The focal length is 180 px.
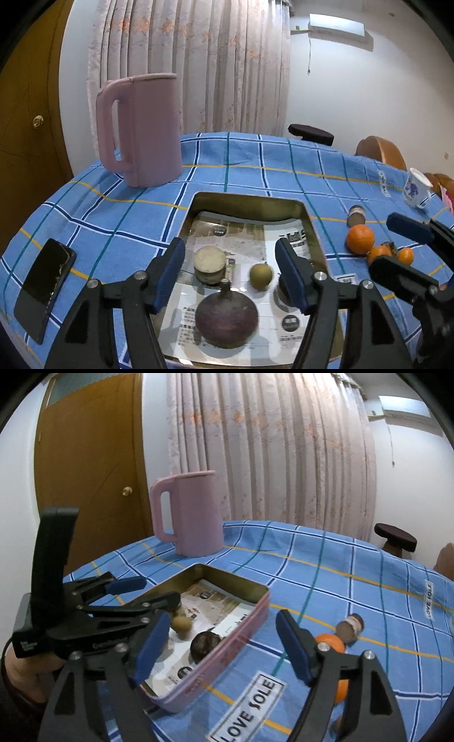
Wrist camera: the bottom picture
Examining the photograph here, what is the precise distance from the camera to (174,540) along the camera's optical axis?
0.433 meters

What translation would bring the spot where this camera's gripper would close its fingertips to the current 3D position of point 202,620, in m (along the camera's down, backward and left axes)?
(0.041, -0.118, 0.028)

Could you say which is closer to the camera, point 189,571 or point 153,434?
point 189,571

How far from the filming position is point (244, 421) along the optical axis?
801mm

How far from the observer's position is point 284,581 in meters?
0.313

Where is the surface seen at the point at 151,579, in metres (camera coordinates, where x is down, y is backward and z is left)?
(0.026, -0.348, 0.148)

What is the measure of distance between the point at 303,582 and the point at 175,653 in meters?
0.253

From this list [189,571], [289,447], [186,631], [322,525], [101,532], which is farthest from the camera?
[322,525]

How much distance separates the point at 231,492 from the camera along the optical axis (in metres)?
1.033

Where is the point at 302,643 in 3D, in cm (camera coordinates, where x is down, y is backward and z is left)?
(3.8, -7.4, -4.0)

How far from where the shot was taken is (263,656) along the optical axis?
184 mm

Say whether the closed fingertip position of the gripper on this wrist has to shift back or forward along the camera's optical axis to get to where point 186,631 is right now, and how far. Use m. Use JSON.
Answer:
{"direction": "forward", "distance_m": 0.080}

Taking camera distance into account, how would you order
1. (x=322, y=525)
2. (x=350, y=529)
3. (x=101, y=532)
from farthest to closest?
(x=350, y=529) → (x=322, y=525) → (x=101, y=532)

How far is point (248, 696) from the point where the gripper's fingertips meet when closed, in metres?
0.099

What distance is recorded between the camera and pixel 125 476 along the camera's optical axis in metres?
0.833

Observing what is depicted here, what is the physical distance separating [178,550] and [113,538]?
2.519 ft

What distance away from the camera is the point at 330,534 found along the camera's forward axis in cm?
35.6

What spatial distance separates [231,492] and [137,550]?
788 millimetres

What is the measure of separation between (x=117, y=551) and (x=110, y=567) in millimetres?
60

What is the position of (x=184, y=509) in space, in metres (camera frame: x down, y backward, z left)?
(-0.139, -0.393, 0.089)

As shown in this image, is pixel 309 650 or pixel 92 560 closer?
pixel 309 650

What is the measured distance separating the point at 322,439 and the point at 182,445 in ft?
3.795

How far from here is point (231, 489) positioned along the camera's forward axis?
1036 millimetres

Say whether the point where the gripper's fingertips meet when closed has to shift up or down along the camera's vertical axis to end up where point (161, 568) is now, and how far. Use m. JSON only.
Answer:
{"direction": "up", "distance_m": 0.035}

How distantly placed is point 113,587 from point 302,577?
322mm

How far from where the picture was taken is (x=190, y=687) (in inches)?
5.05

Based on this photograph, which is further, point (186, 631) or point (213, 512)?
point (213, 512)
